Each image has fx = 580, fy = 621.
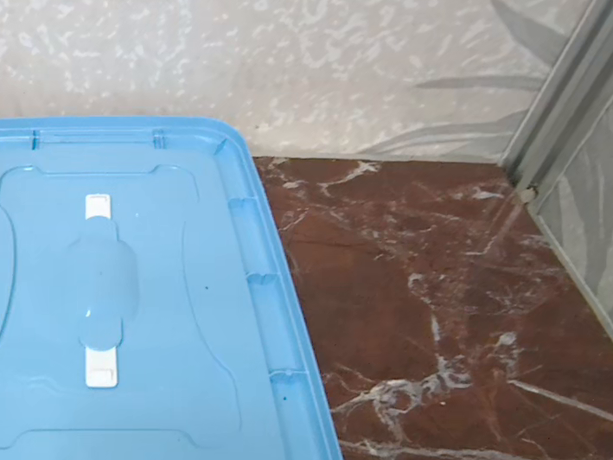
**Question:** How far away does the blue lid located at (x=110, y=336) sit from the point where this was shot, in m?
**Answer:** 0.343m from the camera.

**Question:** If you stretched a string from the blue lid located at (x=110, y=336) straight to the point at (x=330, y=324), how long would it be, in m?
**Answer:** Estimated: 0.145m.

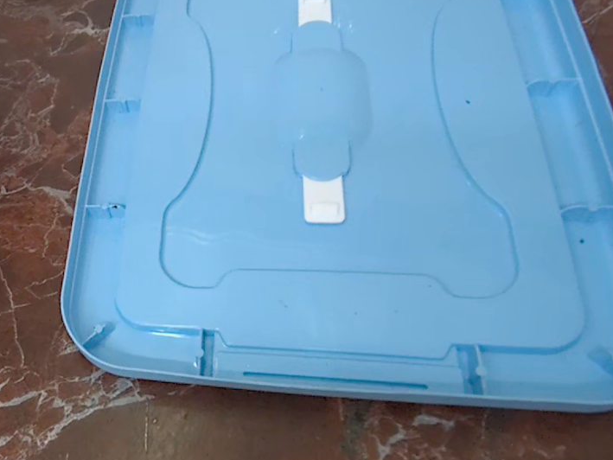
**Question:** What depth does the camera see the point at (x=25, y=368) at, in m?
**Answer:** It's about 0.253m away.

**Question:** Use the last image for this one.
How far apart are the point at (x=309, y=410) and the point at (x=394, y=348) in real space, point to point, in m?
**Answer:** I get 0.044m.

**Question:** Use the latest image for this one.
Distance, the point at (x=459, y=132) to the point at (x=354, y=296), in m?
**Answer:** approx 0.107m

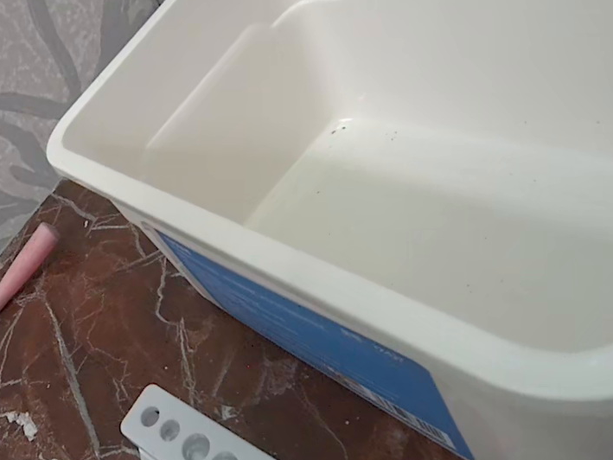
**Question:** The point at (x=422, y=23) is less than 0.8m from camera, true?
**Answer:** yes

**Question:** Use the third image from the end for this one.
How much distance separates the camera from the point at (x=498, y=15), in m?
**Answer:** Its depth is about 0.546m.

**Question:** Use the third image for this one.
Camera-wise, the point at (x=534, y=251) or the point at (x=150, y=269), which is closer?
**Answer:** The closer one is the point at (x=534, y=251).

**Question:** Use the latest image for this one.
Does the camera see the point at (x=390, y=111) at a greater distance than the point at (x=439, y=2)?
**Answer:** yes

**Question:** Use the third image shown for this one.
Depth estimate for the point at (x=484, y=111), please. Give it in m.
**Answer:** 0.453m.

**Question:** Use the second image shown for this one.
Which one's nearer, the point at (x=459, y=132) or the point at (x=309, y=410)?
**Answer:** I'd say the point at (x=309, y=410).

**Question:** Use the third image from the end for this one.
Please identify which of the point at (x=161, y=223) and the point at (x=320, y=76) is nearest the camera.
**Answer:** Should be the point at (x=161, y=223).

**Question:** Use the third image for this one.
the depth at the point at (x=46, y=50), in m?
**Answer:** Maybe 0.684m.

